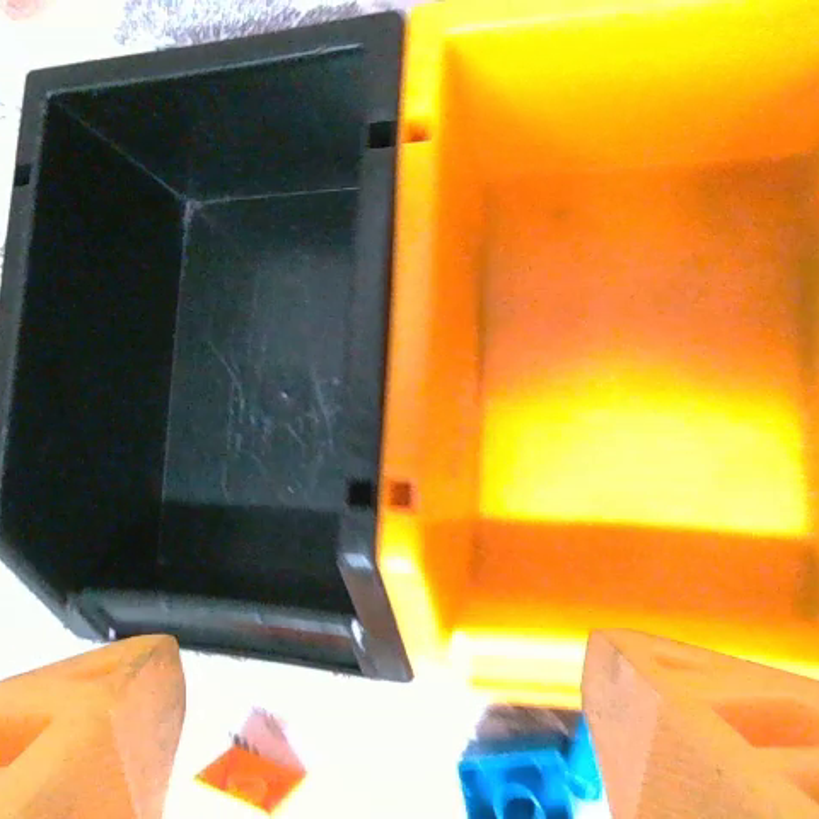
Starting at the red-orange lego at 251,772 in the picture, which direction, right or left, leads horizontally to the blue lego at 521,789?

right

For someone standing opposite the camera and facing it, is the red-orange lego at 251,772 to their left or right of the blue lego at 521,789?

right

